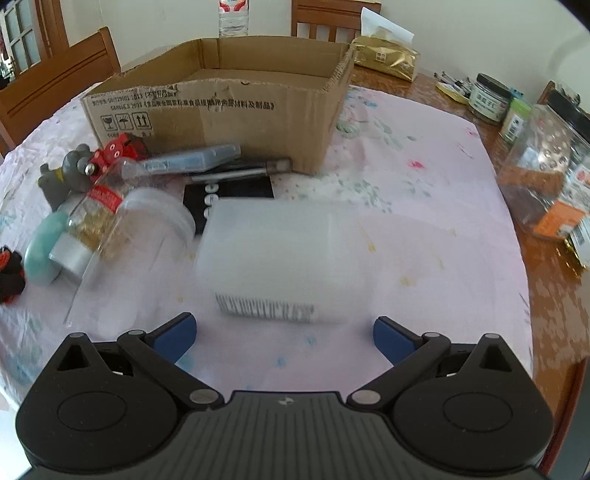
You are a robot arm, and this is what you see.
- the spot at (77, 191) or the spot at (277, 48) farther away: the spot at (277, 48)
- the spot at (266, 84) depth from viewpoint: 6.4 in
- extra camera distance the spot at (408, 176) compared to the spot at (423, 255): 2.0 in
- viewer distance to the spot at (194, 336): 5.3 in
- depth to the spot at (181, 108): 7.5 in
